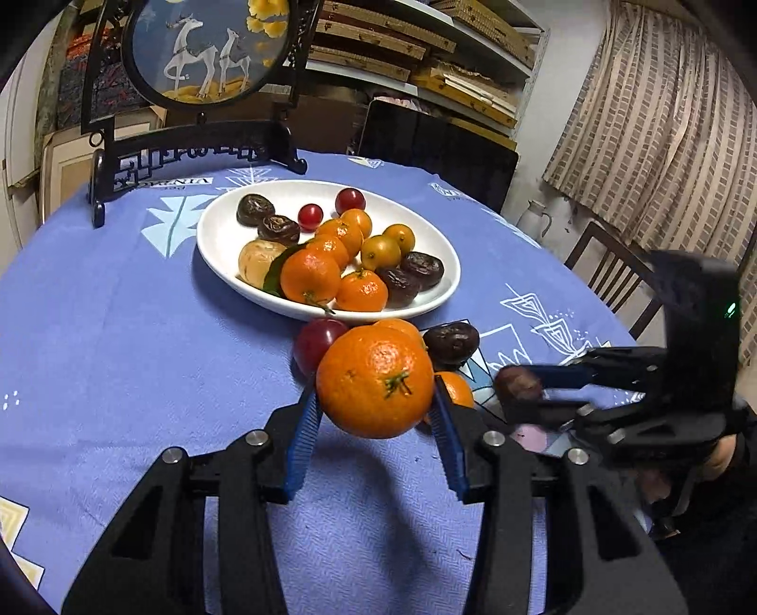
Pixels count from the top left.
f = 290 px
The distance separating the white plate seen at (222,238) and the red fruit seen at (319,334) is roughly 155 mm.
For the orange seen at (374,379), the width is 44 mm.
Depth comparison of the orange seen at (374,379) and the red fruit seen at (319,334): the farther is the red fruit.
